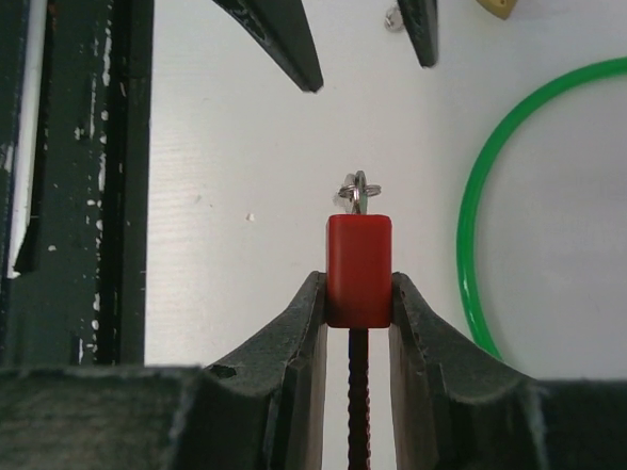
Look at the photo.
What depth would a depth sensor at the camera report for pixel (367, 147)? Roughly 13.1 inches.
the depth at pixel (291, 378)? It's 2.9 inches away.
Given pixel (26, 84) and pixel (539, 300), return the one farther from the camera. I think pixel (26, 84).
